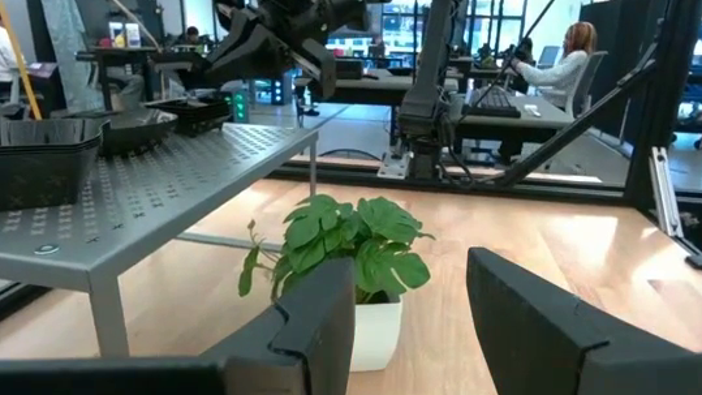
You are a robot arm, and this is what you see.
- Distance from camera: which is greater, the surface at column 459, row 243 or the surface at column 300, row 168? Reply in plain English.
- The surface at column 300, row 168 is more distant.
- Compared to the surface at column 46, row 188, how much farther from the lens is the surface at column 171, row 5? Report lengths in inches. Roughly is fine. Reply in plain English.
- The gap is 170 inches.
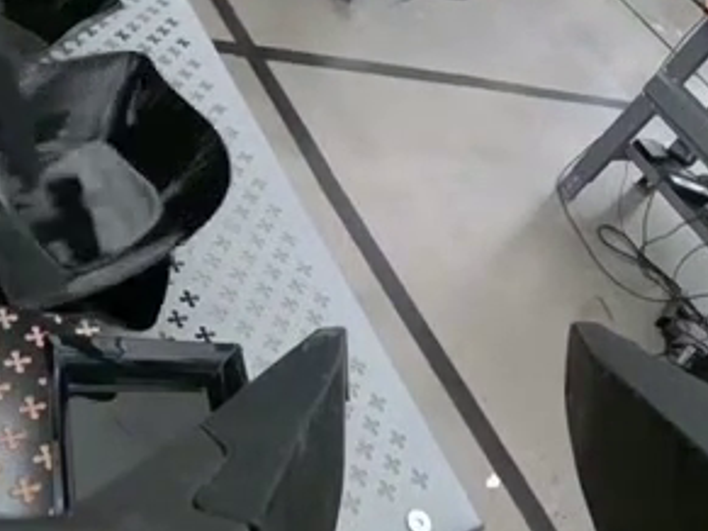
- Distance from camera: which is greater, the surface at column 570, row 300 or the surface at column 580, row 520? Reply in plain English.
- The surface at column 570, row 300 is more distant.
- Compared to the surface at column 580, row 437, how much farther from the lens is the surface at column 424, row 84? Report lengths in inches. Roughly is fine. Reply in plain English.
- The gap is 108 inches.
